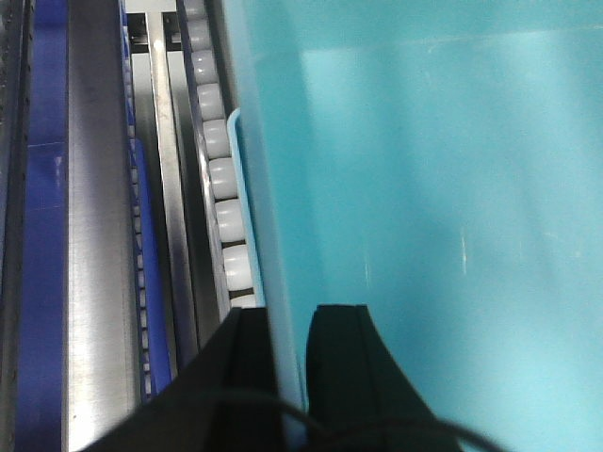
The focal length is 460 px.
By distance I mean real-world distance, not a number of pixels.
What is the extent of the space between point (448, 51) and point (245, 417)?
19.7 cm

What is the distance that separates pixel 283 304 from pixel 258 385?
0.050ft

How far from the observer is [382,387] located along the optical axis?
0.08m

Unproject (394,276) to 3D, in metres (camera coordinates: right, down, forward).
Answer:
(0.047, 0.032, 0.211)

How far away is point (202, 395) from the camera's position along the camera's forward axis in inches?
3.00

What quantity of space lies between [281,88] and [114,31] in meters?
0.21

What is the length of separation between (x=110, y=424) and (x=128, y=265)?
91 millimetres

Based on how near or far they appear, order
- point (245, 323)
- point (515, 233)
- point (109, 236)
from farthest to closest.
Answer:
point (109, 236) > point (515, 233) > point (245, 323)

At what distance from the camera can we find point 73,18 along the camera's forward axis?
0.37m

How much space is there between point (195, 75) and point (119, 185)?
15.1cm

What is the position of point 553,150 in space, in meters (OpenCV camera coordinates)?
(0.119, -0.025, 0.213)

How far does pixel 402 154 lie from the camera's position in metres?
0.21

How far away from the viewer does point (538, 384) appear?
0.653 feet

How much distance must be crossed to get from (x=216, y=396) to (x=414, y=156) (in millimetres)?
160

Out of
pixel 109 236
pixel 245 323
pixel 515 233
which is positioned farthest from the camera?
pixel 109 236

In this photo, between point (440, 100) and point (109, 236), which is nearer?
point (440, 100)

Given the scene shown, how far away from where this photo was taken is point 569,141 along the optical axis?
21.4cm

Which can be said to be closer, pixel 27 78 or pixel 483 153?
pixel 483 153

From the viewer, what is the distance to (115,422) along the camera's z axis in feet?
0.82

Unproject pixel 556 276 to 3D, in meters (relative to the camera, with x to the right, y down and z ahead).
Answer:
(0.117, 0.031, 0.206)

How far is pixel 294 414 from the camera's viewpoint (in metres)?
0.08

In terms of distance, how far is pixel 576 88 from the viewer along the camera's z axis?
220 millimetres

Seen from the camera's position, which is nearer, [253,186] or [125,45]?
[253,186]
